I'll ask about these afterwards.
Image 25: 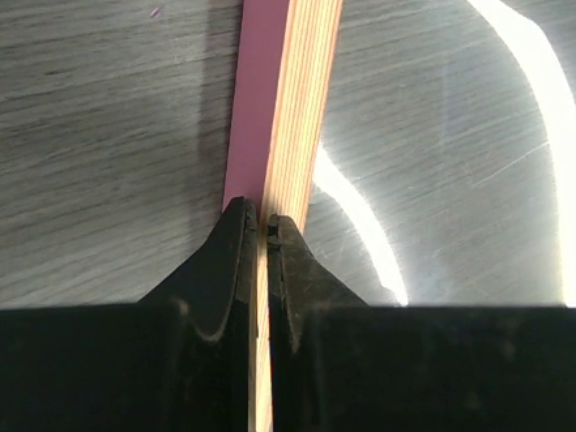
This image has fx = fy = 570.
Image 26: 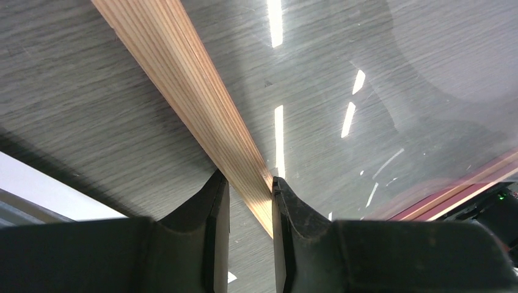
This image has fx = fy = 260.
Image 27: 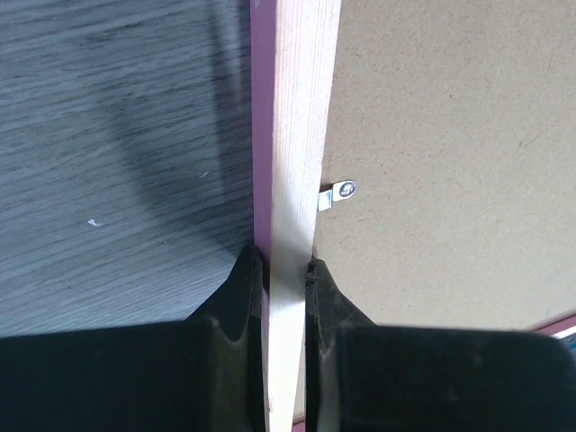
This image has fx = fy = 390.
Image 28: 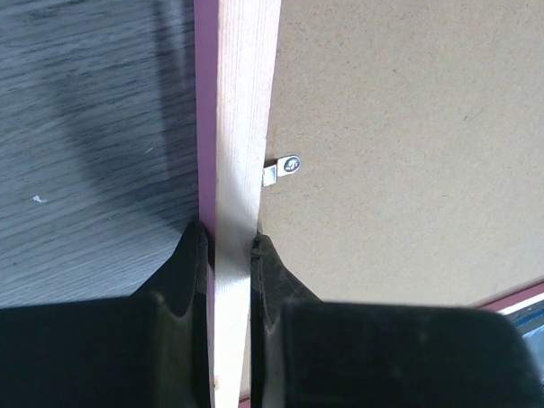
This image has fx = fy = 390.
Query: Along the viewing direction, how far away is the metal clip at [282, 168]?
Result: 146 mm
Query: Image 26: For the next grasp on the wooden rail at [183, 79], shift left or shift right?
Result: Left
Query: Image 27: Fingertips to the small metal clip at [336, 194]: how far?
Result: 32 mm
